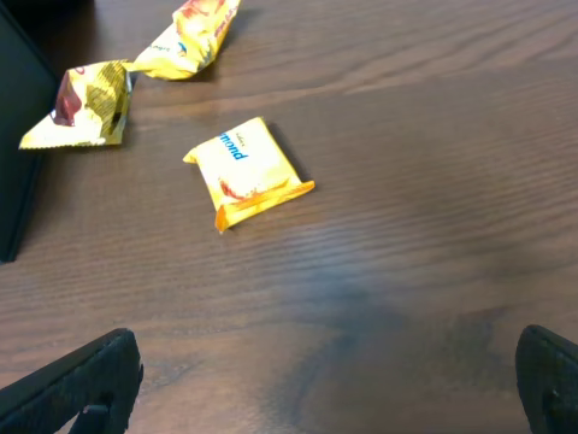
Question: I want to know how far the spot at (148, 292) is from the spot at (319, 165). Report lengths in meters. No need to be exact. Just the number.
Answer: 0.13

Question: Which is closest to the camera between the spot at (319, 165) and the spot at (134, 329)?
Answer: spot at (134, 329)

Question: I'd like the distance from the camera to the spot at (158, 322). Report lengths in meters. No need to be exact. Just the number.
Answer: 0.22

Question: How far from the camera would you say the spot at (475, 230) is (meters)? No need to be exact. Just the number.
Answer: 0.21

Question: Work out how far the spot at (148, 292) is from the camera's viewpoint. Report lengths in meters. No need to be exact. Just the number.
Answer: 0.23

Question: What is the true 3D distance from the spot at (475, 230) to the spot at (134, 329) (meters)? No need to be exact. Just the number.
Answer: 0.20

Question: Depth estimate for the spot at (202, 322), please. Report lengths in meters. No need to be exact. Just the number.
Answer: 0.21

